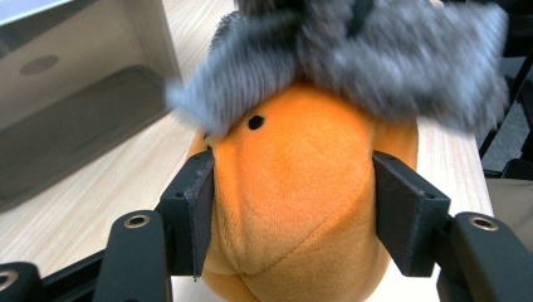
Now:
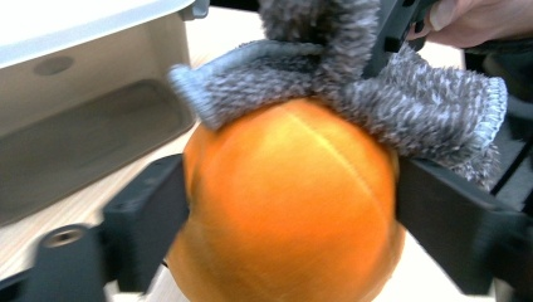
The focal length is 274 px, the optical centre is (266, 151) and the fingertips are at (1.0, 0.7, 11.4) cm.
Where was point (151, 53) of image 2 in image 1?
[135, 41]
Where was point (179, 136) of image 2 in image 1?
[169, 112]
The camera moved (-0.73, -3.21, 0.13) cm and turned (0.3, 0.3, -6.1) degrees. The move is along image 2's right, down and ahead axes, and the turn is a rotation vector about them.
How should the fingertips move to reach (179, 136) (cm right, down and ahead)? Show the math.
In image 1: (169, 112)
Lens distortion: small
Corrected for the turn = (169, 112) rotated by (-0.3, -0.3, 6.1) degrees = (172, 103)
Parallax in y = 103 - 136 = -33 px
Pixels from centre = 103 - 151 = -48 px
Depth = (focal length * move down - pixels from centre * move ahead) / parallax = (274 * (-3.21) - (-48) * 0.13) / (-33) = (-879.54 - (-6.24)) / (-33) = -873.3 / (-33) = 26.5 cm
Right of the camera = (x - centre x) * depth / focal length = (179 - 266) * 26.5 / 274 = -8.4 cm
Down from the camera = (y - centre y) * depth / focal length = (136 - 151) * 26.5 / 274 = -1.5 cm
Offset = (right, down, depth) - fingertips = (-8.4, -1.5, 26.5) - (1.0, 0.7, 11.4) = (-9.4, -2.2, 15.1) cm
Between the fingers? no
